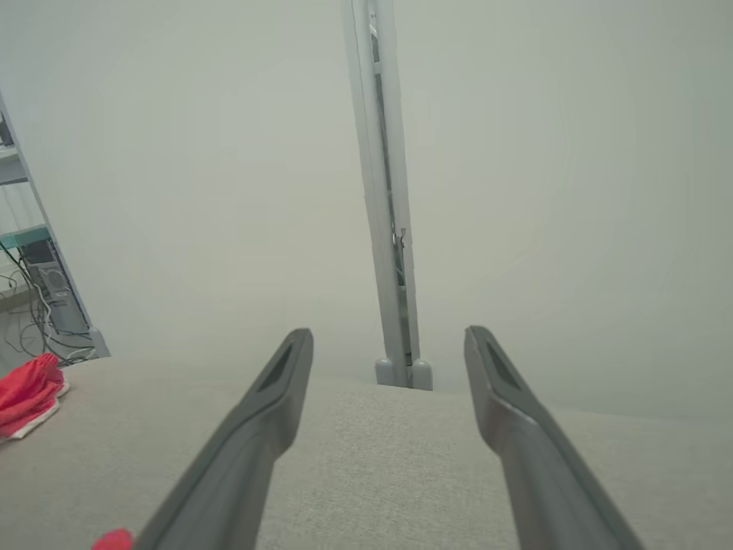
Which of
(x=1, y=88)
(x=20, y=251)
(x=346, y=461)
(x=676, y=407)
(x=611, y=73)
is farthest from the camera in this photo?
(x=20, y=251)

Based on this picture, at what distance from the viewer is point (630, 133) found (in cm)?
47.2

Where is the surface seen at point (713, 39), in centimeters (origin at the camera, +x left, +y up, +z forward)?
(-39.2, 26.8, 41.0)

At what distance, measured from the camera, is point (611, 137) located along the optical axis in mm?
482

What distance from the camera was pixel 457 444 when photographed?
33.0 centimetres

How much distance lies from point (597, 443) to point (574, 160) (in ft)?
1.217

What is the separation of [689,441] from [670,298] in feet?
0.892

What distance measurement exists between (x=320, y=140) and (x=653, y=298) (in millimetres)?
570

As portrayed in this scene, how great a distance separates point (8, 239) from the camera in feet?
4.309

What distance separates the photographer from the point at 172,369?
1.826 feet

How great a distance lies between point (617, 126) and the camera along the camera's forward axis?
0.476 meters

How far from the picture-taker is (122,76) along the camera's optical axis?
780 millimetres

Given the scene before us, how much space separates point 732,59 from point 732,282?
10.65 inches

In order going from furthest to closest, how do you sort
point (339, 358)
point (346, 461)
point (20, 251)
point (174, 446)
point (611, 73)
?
point (20, 251), point (339, 358), point (611, 73), point (174, 446), point (346, 461)

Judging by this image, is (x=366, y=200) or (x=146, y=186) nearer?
(x=366, y=200)

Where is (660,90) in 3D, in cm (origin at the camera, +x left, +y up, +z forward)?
(-35.4, 22.3, 44.5)

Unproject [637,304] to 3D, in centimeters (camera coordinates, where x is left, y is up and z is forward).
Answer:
(-39.5, -4.2, 52.6)

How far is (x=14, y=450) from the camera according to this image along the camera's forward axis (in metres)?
0.400

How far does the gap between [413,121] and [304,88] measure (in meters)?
0.191

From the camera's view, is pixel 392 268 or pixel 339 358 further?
pixel 339 358

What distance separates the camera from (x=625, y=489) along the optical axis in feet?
0.859

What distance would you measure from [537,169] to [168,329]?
0.949m
